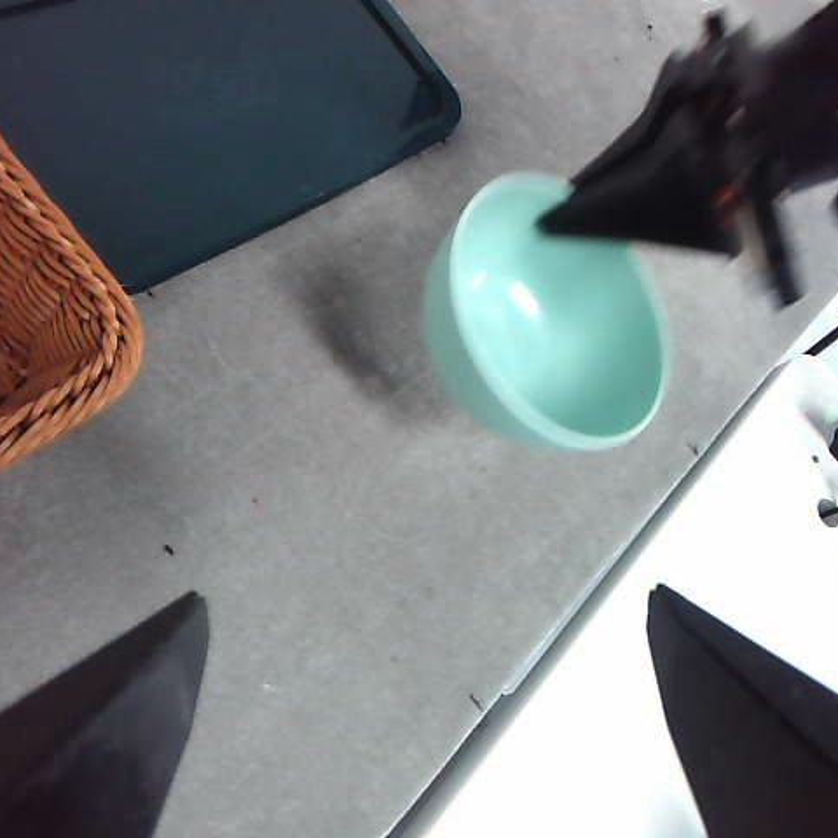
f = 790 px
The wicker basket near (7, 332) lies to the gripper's left.
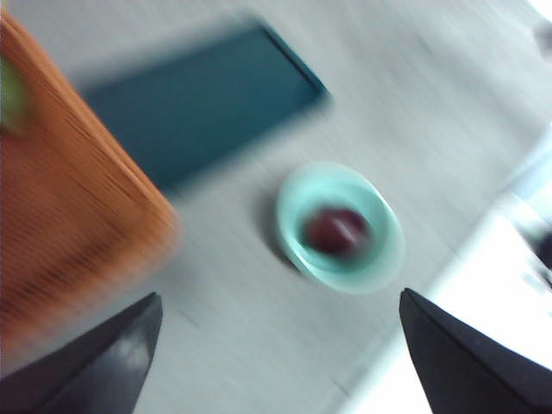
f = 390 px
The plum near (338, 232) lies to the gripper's right.
